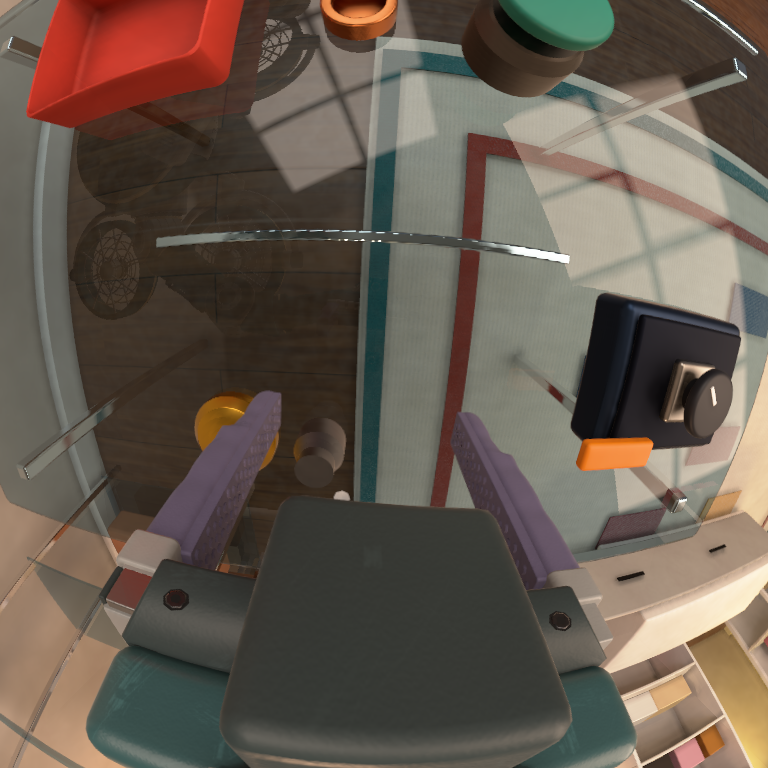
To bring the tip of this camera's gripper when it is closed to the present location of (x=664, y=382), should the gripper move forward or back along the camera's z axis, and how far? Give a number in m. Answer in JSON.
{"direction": "forward", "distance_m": 0.041}

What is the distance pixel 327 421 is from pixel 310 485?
0.050 metres

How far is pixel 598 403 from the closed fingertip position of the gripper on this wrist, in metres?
0.173

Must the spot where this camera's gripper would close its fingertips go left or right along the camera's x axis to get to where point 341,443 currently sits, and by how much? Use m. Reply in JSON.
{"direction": "left", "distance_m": 0.022}

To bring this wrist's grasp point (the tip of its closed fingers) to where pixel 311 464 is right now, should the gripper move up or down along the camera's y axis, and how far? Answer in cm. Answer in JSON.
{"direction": "down", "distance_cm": 3.6}

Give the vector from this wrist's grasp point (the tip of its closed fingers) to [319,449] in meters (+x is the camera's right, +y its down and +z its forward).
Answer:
(-0.035, 0.027, 0.067)

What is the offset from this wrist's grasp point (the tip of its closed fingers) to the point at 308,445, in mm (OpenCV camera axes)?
(-43, 25, 71)

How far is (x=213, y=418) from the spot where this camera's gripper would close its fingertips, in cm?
14.1

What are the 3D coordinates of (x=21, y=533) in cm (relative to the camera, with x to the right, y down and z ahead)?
(-113.3, 46.7, 67.1)

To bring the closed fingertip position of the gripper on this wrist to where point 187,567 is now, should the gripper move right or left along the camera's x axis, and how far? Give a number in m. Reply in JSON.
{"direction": "left", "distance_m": 0.028}

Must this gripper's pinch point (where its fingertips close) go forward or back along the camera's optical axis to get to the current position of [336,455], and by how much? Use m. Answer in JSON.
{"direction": "forward", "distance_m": 0.076}

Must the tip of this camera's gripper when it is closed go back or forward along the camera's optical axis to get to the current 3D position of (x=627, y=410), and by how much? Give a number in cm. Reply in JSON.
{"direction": "forward", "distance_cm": 4.8}

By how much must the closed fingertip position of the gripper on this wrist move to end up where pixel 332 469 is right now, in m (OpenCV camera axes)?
(-0.026, 0.039, 0.063)

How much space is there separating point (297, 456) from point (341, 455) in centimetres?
3.1

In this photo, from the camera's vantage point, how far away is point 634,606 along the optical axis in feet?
2.962

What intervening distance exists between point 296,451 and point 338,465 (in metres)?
0.031

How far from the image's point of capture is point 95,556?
103.4cm

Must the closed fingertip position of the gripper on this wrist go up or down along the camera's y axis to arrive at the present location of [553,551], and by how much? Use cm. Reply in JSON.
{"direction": "down", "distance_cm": 2.8}

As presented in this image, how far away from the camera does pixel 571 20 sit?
10.3 cm

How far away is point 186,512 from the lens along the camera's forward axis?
7.9 centimetres
